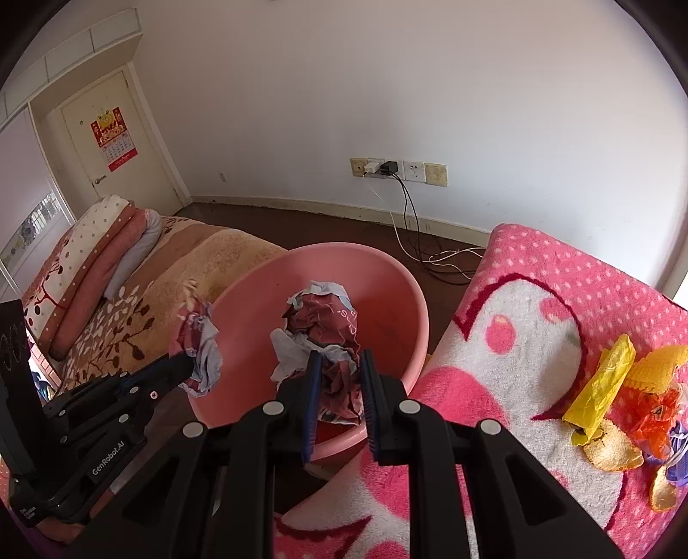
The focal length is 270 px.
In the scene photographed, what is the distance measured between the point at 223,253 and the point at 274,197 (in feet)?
4.571

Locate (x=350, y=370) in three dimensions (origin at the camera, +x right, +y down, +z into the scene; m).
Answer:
(0.004, 0.036, 0.117)

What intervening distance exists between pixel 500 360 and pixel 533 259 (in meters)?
0.118

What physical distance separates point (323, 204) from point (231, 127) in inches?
32.41

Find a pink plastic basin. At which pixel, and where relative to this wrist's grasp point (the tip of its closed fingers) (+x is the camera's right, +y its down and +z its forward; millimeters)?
(387, 301), offset (44, -27, 134)

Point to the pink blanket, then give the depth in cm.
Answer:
(516, 310), 18.7 cm

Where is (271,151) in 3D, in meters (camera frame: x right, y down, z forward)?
(-0.391, -0.783, 1.291)

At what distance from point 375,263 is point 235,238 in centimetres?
23.2

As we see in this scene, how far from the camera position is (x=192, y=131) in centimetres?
160.5

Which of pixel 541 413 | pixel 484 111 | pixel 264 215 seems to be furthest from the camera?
pixel 264 215

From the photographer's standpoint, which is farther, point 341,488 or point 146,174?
point 146,174

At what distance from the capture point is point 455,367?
0.168m

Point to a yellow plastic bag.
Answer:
(602,383)

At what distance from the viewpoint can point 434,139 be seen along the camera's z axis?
756mm

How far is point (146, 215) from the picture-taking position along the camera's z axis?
1.339ft

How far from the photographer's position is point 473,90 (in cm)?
54.3

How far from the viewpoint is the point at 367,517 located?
0.379ft

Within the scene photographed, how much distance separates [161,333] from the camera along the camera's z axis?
274 millimetres

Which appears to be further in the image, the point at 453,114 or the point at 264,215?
the point at 264,215

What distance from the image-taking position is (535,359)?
0.159 metres
